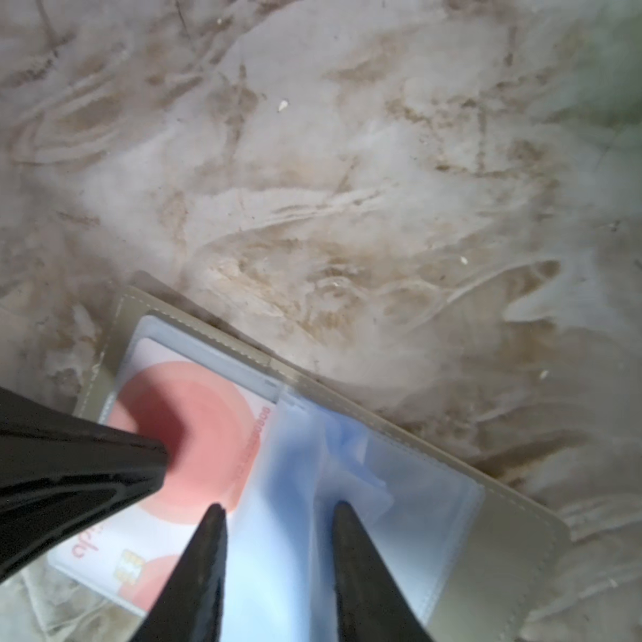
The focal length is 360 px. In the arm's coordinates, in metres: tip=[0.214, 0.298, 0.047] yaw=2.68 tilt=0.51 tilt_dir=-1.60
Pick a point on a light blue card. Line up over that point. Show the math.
Light blue card: at (329, 460)
Spot straight below the gripper: (291, 486)
Gap right in the image ≈ 0.013 m
Gap up in the image ≈ 0.008 m
Image right, in the arm's axes = (cos(yaw), sin(yaw)) = (cos(2.68), sin(2.68)) = (-0.895, 0.445)
Image up, in the arm's axes = (-sin(yaw), cos(yaw)) = (-0.445, -0.895)
Move = gap right × image right + gap up × image up = 0.013 × (-0.895, 0.445) + 0.008 × (-0.445, -0.895) = (-0.015, -0.001) m
Goal = tip + move = (0.214, 0.298) + (-0.015, -0.001) = (0.199, 0.297) m
Length of the move = √((-0.015)² + (-0.001)²) = 0.015 m
Already lined up (within 0.02 m)? 0.015 < 0.02, so yes
